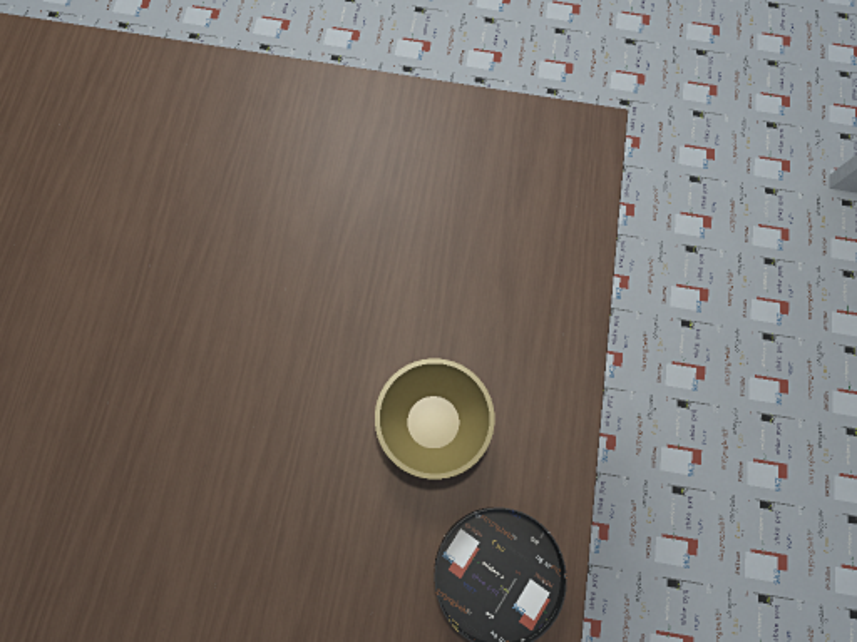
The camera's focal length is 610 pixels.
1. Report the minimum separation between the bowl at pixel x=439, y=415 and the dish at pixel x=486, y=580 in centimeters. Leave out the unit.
4.5
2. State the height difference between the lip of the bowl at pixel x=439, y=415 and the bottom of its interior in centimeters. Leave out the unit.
4.6
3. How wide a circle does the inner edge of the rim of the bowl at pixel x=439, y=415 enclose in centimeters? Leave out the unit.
11.2
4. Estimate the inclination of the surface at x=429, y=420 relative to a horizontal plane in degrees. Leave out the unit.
0
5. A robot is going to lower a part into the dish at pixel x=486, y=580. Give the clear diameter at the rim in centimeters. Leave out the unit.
12.8
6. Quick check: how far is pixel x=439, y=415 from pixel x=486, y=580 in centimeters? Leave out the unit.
17.4
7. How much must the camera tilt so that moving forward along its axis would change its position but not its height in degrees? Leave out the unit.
75
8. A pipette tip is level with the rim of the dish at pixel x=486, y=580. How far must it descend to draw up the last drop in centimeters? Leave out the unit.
2.1
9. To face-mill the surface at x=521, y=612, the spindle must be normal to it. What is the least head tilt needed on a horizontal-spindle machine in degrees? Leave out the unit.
90
